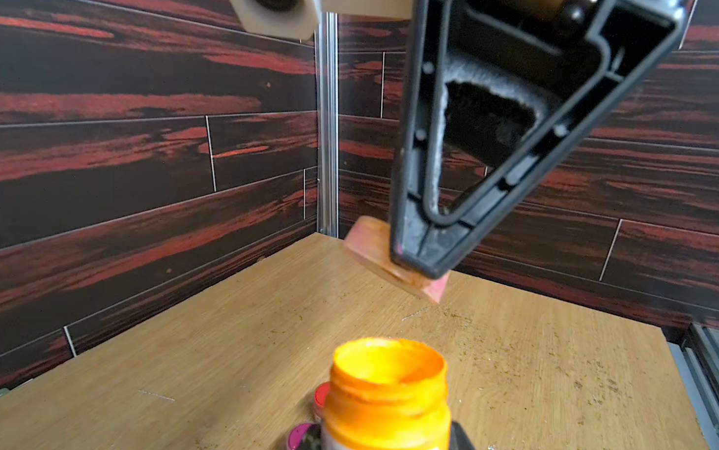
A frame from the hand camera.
**How far apart are the orange paint jar located at column 387, row 426 and the lid located at column 374, row 246 in real space, point to point, in cm?**
Approximately 4.3 cm.

**How far apart are the spot at column 96, row 302 and the spot at column 68, row 382 in real space, point to point, in cm?**
Approximately 9.3 cm.

**How far apart are the spot at column 524, row 285 and the spot at column 188, row 189 in real space, point to point, in cm?**
Approximately 60.4 cm.

**How far apart are the spot at column 268, row 148 and the spot at column 530, row 305 in real space, point to point, in cm?**
Approximately 53.8 cm.

**I want the one farther from the camera, the orange paint jar located at column 387, row 426 or the lid located at column 374, row 246.**
The lid.

**Which of these is closer to the viewer: the spot at column 268, row 148 or the spot at column 666, row 449?**
The spot at column 666, row 449.

**What's the z-distance of the spot at column 68, row 382 from the camera, in cm?**
Approximately 38.2 cm.

